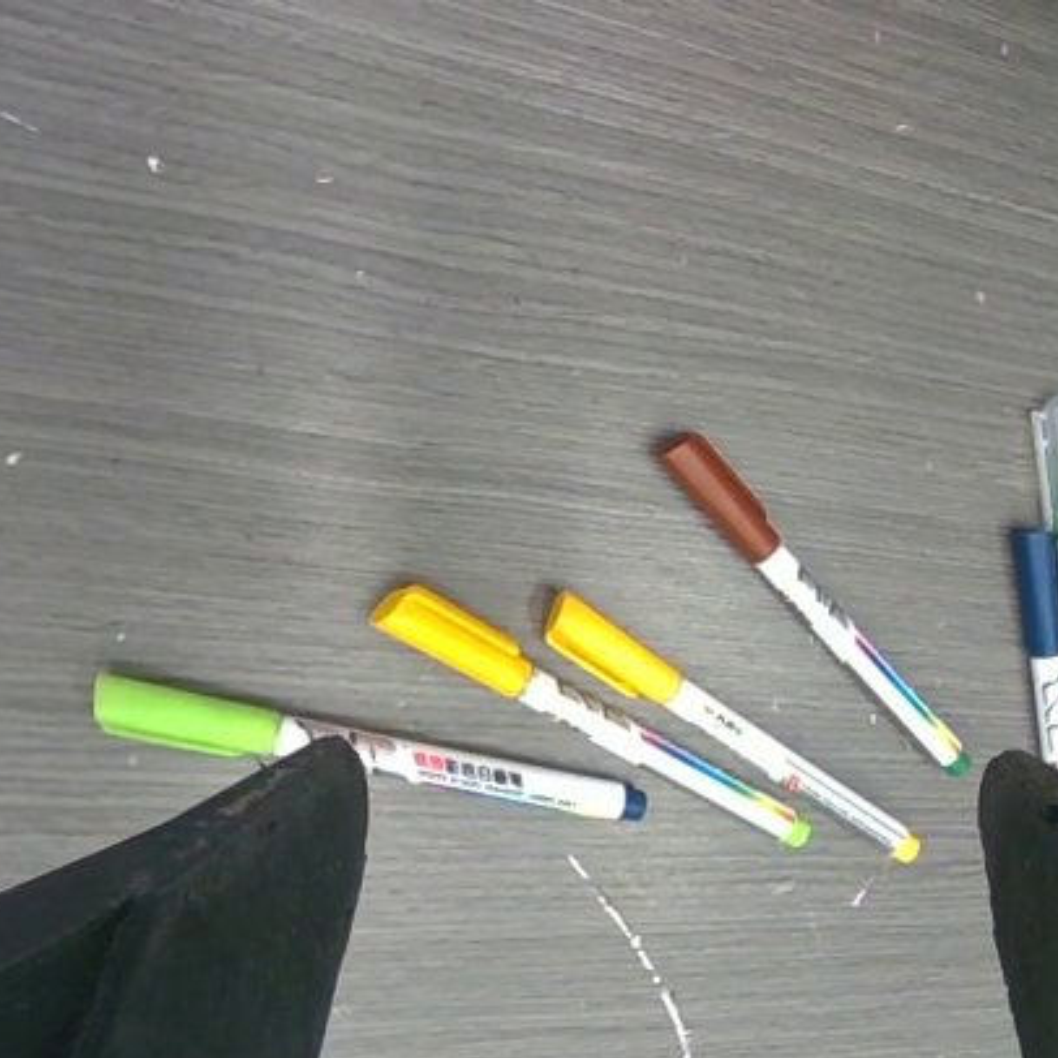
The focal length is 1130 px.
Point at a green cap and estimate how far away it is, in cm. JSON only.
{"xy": [155, 715], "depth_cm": 26.0}
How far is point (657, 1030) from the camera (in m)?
0.336
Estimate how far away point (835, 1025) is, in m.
0.361
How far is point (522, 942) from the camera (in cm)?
31.5
